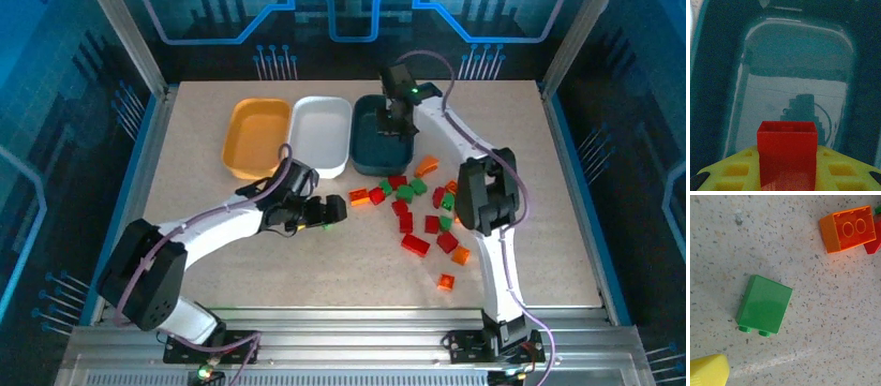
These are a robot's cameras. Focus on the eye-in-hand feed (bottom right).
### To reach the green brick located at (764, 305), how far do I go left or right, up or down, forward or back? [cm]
3.5 to the left; 1.2 up; 4.5 forward

